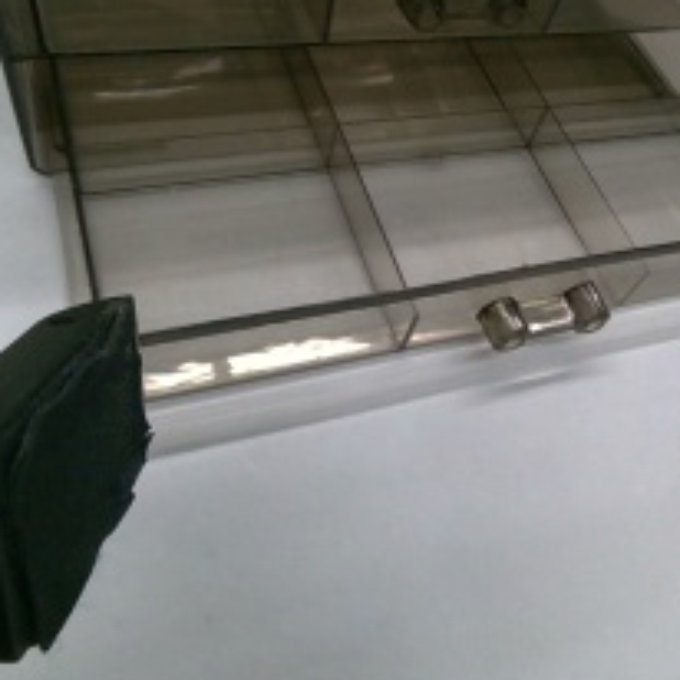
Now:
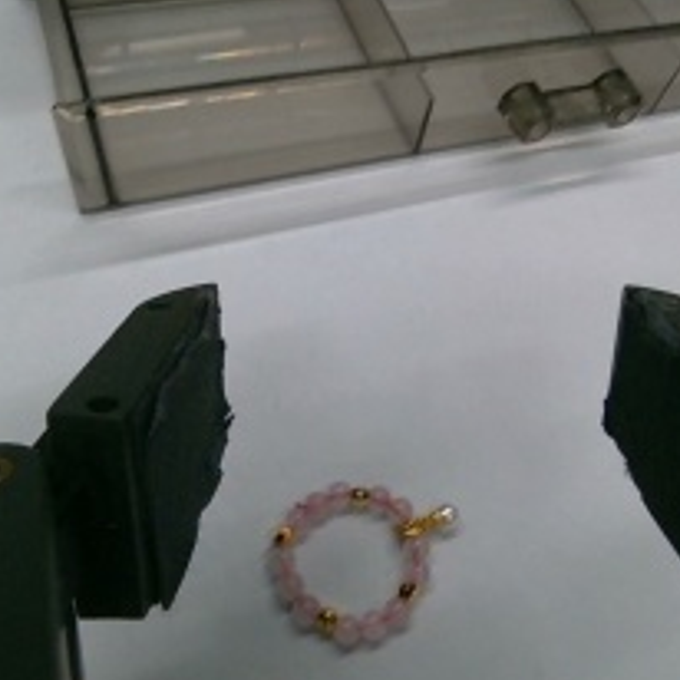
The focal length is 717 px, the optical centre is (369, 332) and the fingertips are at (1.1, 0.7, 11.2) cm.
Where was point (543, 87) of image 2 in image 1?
[519, 300]
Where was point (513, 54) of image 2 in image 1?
[493, 282]
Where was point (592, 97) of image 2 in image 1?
[564, 308]
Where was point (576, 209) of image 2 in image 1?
[545, 410]
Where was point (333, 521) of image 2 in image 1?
out of view
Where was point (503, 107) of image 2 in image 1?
[482, 317]
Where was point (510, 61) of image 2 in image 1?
[490, 286]
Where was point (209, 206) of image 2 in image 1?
[206, 405]
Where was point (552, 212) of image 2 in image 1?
[524, 413]
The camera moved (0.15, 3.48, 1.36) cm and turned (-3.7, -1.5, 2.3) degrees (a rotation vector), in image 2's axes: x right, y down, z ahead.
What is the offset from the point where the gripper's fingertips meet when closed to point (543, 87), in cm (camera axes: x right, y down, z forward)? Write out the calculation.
Same point in image 1: (519, 300)
Lens distortion: small
Corrected for the turn = (519, 300) rotated by (3.7, 1.5, -2.3) degrees = (537, 247)
Disparity in y = 247 - 87 = 160 px
Pixels from centre = 247 - 332 = -85 px
Depth = (focal length * move down - pixels from centre * move ahead) / disparity = (717 * 3.48 - (-85) * 1.36) / 160 = (2495.16 - (-115.6)) / 160 = 2610.76 / 160 = 16.3 cm
Right of the camera = (x - centre x) * depth / focal length = (543 - 369) * 16.3 / 717 = 4.0 cm
Down from the camera = (y - centre y) * depth / focal length = (87 - 332) * 16.3 / 717 = -5.6 cm
From the fingertips = (right, down, depth) - fingertips = (4.0, -5.6, 16.3) - (1.1, 0.7, 11.2) = (2.9, -6.3, 5.1) cm
Between the fingers? no
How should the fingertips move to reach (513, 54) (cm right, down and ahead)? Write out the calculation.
Same point in image 1: (493, 282)
Lens distortion: small
Corrected for the turn = (493, 282) rotated by (3.7, 1.5, -2.3) degrees = (510, 229)
Disparity in y = 229 - 54 = 175 px
Pixels from centre = 229 - 332 = -103 px
Depth = (focal length * move down - pixels from centre * move ahead) / disparity = (717 * 3.48 - (-103) * 1.36) / 175 = (2495.16 - (-140.08)) / 175 = 2635.24 / 175 = 15.1 cm
Right of the camera = (x - centre x) * depth / focal length = (513 - 369) * 15.1 / 717 = 3.0 cm
Down from the camera = (y - centre y) * depth / focal length = (54 - 332) * 15.1 / 717 = -5.9 cm
From the fingertips = (right, down, depth) - fingertips = (3.0, -5.9, 15.1) - (1.1, 0.7, 11.2) = (1.9, -6.6, 3.9) cm
Between the fingers? no
